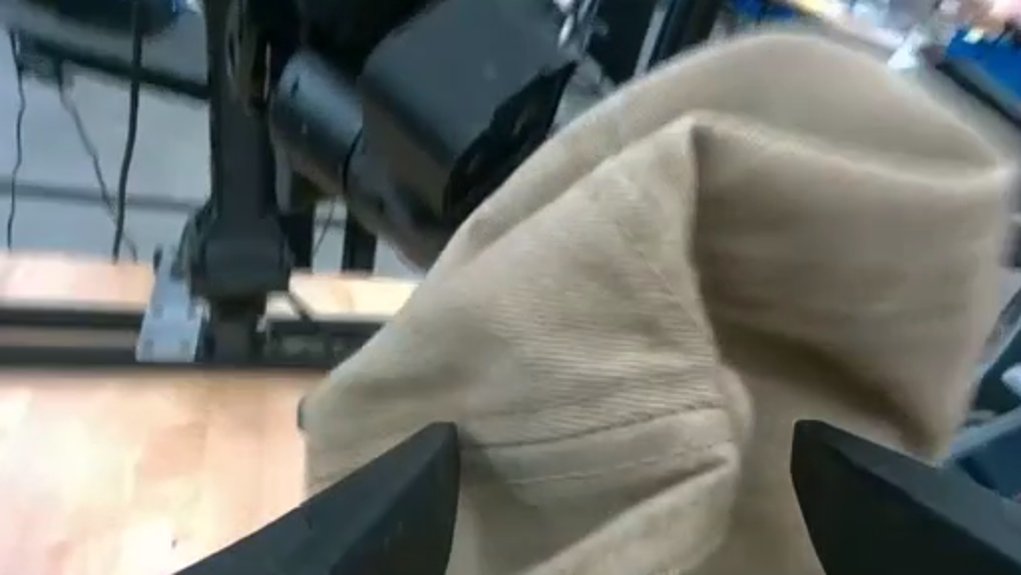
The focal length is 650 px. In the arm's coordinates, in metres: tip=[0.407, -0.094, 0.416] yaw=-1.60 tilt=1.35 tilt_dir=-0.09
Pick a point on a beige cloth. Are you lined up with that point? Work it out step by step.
Beige cloth: at (715, 281)
Spot straight below the gripper: (618, 441)
Gap right in the picture ≈ 0.013 m
Gap up in the picture ≈ 0.022 m
Picture right, in the arm's axes = (cos(yaw), sin(yaw)) = (cos(-1.60), sin(-1.60)) = (-0.029, -1.000)
Picture up, in the arm's axes = (-sin(yaw), cos(yaw)) = (1.000, -0.029)
Move = gap right × picture right + gap up × picture up = 0.013 × (-0.029, -1.000) + 0.022 × (1.000, -0.029) = (0.022, -0.014) m
Target = tip + move = (0.407, -0.094) + (0.022, -0.014) = (0.429, -0.108) m
Distance to move = √(0.022² + (-0.014)²) = 0.026 m
Lined up (within 0.02 m)? 0.026 ≥ 0.02, so no
